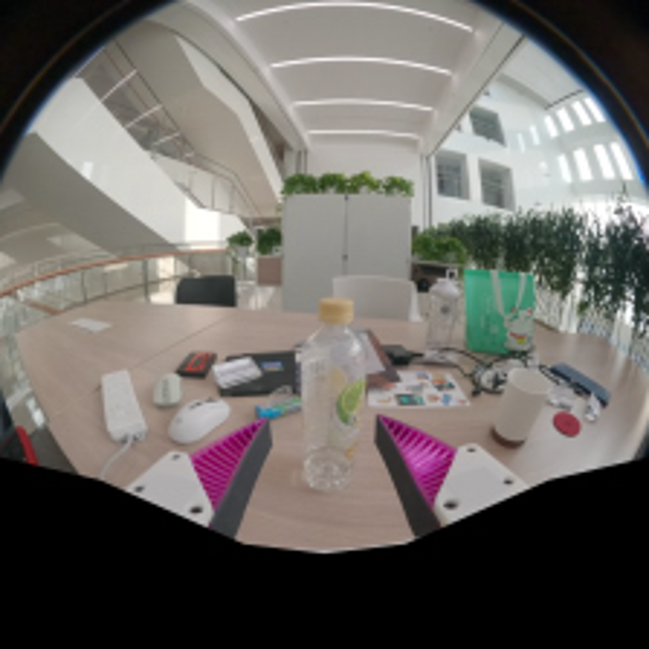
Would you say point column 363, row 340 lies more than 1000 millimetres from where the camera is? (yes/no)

No

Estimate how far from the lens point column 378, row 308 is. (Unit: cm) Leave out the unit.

112.0

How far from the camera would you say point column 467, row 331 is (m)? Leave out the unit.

0.702

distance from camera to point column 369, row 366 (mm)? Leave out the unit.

554

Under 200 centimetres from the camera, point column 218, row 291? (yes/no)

Yes

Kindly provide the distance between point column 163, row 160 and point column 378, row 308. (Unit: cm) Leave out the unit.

553.8

